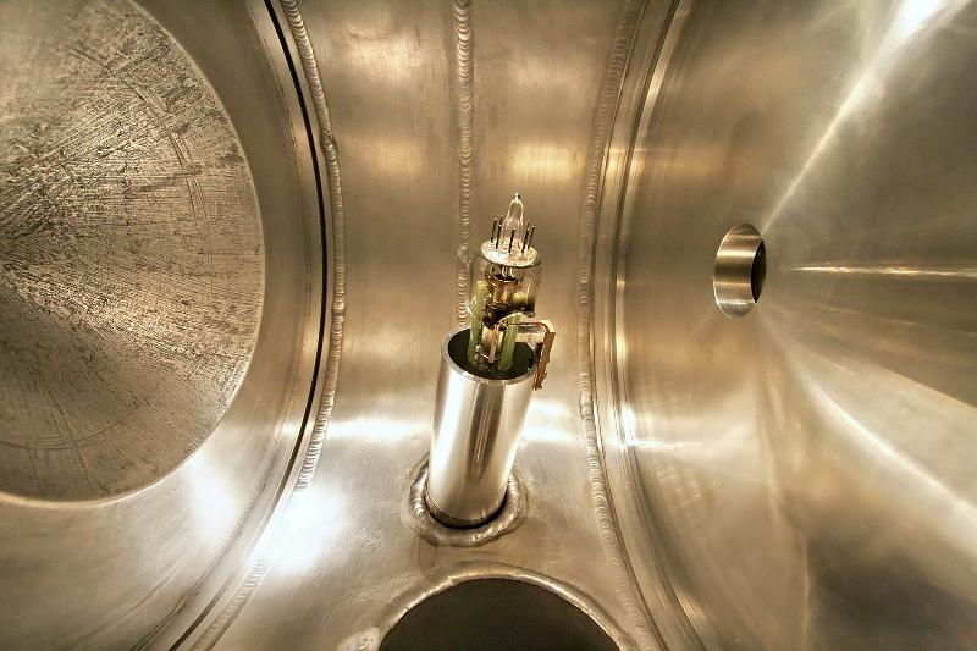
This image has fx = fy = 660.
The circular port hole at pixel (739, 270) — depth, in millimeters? 281 millimeters
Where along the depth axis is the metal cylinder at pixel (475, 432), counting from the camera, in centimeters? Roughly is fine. 28 centimeters
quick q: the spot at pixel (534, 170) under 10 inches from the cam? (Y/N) N
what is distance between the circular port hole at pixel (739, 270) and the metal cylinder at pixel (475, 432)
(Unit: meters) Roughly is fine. 0.13 meters
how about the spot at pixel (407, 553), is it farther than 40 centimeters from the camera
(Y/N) N
